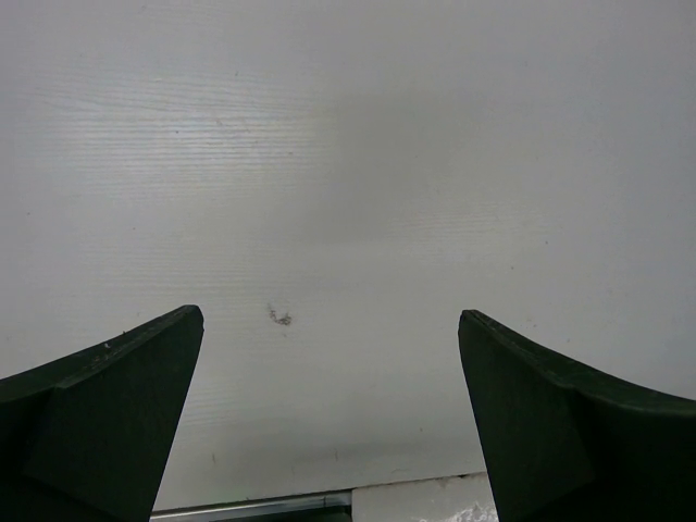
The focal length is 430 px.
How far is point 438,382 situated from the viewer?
0.35 metres

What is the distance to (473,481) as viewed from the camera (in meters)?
0.35

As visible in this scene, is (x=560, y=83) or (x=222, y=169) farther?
(x=560, y=83)

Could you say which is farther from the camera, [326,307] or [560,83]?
[560,83]

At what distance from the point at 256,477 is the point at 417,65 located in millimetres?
353

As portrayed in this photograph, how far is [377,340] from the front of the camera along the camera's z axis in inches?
13.43

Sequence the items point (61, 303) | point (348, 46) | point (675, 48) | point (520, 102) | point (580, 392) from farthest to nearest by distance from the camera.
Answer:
point (675, 48) → point (520, 102) → point (348, 46) → point (61, 303) → point (580, 392)

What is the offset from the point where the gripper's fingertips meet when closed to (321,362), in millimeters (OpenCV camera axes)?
(-12, 58, 184)

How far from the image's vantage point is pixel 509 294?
36.0 cm

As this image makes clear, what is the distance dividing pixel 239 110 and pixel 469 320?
262mm

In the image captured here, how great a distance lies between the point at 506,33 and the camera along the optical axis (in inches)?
14.23

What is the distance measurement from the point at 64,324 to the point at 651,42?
550 mm

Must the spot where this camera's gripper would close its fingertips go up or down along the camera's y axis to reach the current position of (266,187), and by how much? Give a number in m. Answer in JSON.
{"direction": "up", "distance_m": 0.079}

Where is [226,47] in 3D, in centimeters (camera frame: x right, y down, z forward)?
(-9.0, -17.0, 32.4)

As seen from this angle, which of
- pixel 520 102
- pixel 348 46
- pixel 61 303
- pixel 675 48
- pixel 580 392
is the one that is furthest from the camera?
pixel 675 48

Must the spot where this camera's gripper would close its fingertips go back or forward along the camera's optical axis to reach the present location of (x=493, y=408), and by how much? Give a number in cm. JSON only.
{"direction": "back", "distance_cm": 3.5}

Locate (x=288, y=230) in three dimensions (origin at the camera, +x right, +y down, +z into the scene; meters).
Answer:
(-0.043, -0.029, 0.330)

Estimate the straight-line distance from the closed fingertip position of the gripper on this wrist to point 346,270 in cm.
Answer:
18.9

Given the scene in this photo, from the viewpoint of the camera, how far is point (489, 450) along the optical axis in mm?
117

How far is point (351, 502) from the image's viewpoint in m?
0.34

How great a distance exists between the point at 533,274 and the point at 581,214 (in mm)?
71

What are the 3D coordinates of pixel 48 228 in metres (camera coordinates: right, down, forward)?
(-0.213, -0.028, 0.303)

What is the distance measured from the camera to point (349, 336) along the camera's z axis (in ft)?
1.11

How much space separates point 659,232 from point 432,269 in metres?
0.22

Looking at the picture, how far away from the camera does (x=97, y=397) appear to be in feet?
0.29

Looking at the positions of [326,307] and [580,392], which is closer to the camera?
[580,392]

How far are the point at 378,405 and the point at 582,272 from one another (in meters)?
0.21
